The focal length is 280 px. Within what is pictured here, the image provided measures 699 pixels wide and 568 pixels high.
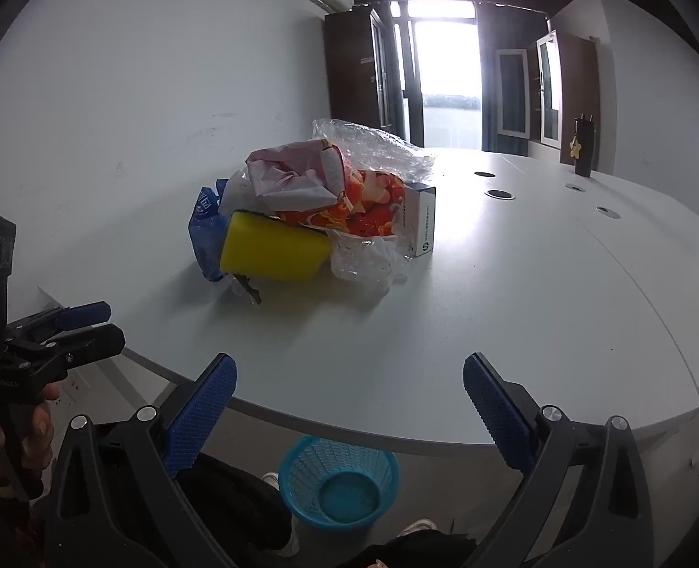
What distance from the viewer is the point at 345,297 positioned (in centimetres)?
25.7

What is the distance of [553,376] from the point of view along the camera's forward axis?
0.151 metres

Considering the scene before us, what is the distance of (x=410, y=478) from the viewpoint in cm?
69.5

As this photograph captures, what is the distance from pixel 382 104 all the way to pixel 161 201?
216.2cm

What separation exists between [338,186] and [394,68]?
333.8 cm

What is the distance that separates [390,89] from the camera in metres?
2.540

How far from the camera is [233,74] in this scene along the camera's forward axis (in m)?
1.039

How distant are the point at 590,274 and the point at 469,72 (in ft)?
11.510

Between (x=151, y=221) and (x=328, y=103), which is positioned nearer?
(x=151, y=221)

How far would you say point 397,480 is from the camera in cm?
50.5

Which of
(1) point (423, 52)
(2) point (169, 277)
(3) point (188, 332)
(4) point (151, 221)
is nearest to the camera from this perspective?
(3) point (188, 332)

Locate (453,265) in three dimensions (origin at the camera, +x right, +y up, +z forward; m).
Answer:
(0.111, 0.020, 0.287)

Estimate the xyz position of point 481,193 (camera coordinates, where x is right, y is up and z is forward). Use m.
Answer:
(0.267, 0.183, 0.506)

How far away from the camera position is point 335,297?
0.842ft

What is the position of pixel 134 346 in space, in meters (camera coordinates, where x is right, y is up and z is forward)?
(-0.210, -0.062, 0.211)

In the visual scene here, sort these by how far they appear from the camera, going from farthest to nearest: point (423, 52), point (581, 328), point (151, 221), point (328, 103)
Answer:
point (423, 52)
point (328, 103)
point (151, 221)
point (581, 328)

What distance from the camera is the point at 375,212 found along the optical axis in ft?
0.857

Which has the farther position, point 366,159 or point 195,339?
point 366,159

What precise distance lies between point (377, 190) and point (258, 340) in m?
0.172

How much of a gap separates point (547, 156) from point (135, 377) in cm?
319.7

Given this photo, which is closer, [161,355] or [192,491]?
[161,355]

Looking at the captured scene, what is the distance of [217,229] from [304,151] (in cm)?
11.2

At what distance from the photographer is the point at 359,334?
0.214m
